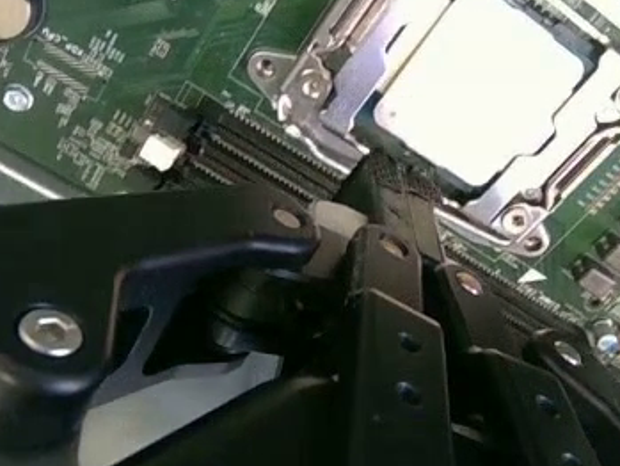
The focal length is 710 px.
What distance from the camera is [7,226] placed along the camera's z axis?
3.21 inches

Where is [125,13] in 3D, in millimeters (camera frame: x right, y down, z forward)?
(-47, -56, 182)

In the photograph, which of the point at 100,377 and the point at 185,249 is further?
the point at 185,249

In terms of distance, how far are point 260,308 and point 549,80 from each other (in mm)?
107

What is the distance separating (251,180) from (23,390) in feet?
0.458

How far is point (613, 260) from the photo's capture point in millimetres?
205

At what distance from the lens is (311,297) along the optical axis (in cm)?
11.2

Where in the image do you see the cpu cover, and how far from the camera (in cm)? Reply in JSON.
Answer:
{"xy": [308, 80], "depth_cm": 18.3}

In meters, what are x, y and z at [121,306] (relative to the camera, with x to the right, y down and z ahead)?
(-0.022, 0.009, 0.085)

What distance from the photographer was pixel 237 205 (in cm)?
10.9

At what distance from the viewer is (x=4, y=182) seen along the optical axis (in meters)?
0.199

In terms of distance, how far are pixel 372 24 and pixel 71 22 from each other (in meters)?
0.078

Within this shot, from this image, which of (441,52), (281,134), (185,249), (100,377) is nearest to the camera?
(100,377)

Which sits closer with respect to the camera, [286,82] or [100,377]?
[100,377]

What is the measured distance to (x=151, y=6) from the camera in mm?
181

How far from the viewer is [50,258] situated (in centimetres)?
8.0

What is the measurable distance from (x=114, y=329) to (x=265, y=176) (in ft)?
0.423

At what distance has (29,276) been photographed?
0.077 meters
